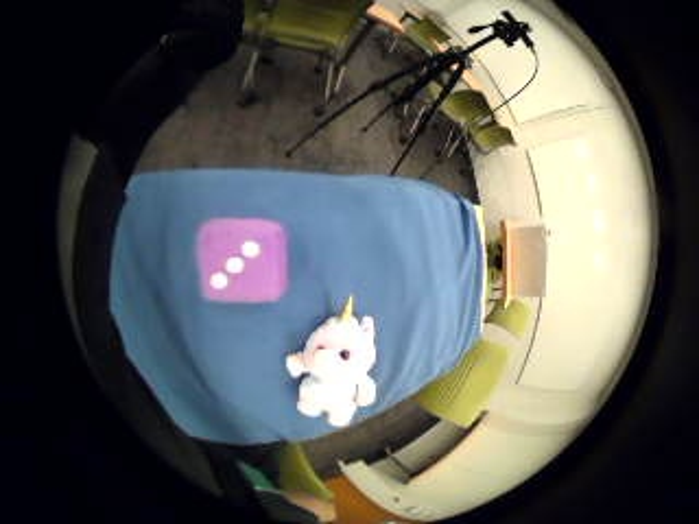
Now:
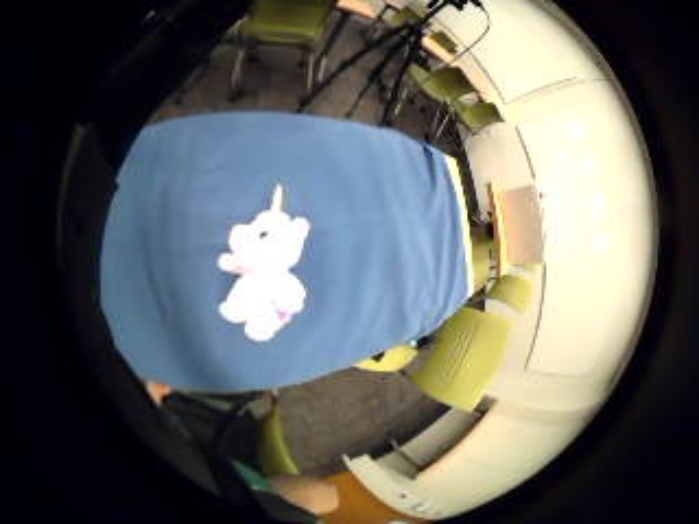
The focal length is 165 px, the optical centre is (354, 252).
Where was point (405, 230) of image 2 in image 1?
[442, 297]
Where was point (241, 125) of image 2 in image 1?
[285, 186]
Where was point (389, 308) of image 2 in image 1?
[421, 365]
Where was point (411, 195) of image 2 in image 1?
[450, 260]
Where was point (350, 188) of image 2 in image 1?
[404, 267]
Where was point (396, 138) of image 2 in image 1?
[441, 196]
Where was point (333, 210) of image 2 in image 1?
[388, 293]
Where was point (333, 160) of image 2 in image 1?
[390, 235]
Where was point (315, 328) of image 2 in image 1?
hidden
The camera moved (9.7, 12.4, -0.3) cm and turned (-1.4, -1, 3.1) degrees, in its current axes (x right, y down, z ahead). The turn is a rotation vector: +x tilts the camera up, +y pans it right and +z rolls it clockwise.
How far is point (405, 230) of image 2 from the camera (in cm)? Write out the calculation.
In image 1: (442, 297)
Lens distortion: too large to triangulate
Depth by eye ≈ 32.5 cm
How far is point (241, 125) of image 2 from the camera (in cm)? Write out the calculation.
In image 1: (285, 186)
Lens distortion: too large to triangulate
Depth by eye ≈ 18.4 cm
